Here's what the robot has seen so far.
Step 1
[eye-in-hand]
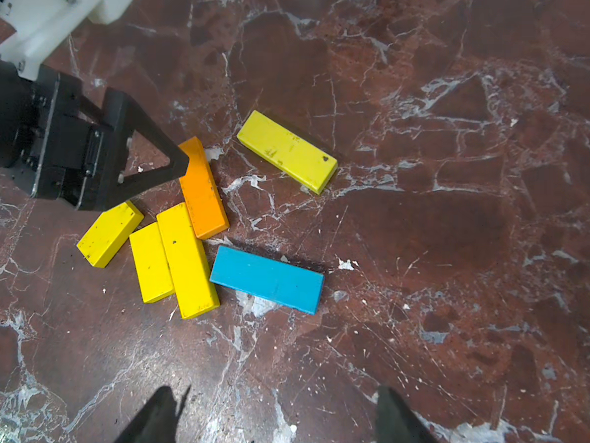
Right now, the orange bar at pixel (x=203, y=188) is 224 mm from the gripper tips.
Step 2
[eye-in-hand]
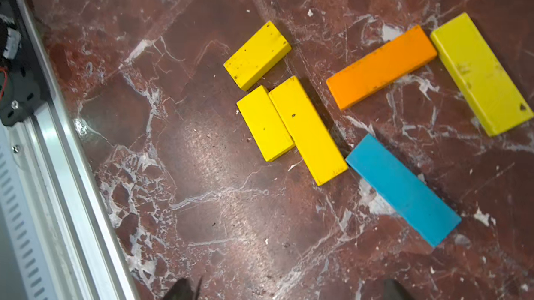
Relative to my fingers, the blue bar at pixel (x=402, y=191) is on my right.
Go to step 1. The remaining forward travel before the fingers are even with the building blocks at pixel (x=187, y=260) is 175 mm.
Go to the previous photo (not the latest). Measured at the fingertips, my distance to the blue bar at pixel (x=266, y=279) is 172 mm.
